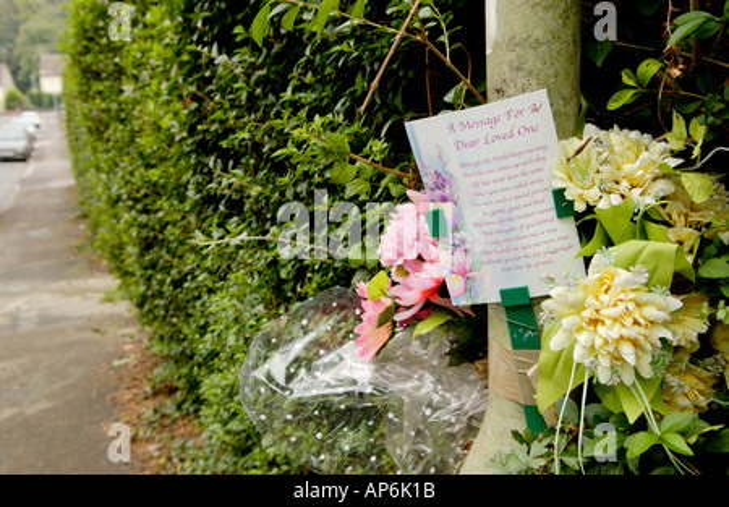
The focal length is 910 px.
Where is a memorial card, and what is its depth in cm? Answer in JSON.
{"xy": [498, 196], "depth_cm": 73.8}
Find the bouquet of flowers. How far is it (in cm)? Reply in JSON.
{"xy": [420, 285], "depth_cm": 77.8}
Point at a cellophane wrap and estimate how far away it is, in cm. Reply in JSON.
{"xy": [357, 396], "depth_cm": 92.3}
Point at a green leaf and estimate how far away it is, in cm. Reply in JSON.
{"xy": [556, 371], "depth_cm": 69.5}
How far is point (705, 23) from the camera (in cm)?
69.3
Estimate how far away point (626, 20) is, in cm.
81.0
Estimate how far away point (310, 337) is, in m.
0.97
